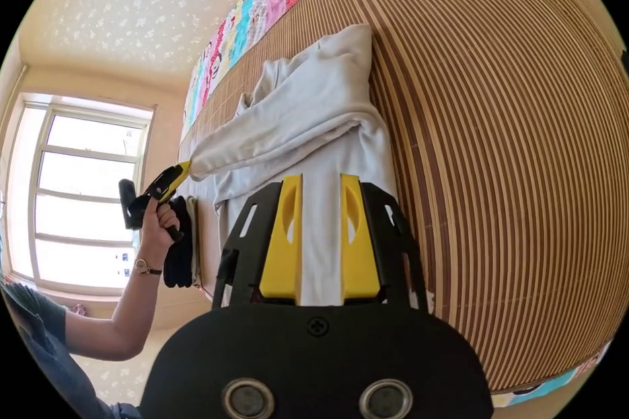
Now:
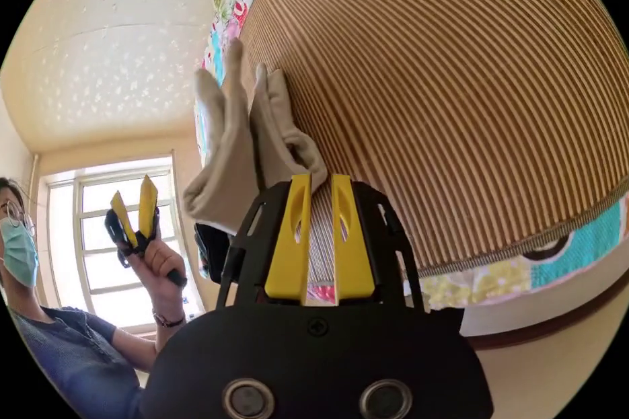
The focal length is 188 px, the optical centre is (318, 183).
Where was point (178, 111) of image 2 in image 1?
[175, 66]
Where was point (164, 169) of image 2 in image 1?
[141, 122]
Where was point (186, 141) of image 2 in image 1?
[173, 101]
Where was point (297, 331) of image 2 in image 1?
on the gripper
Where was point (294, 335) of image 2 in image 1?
on the gripper
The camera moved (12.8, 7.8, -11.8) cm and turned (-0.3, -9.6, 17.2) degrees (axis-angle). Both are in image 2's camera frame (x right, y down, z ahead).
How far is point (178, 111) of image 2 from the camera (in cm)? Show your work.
In image 1: (175, 66)
Lens distortion: too large to triangulate
Depth by eye ≈ 170.1 cm
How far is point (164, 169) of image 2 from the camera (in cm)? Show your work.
In image 1: (141, 122)
Lens distortion: too large to triangulate
Depth by eye ≈ 193.5 cm
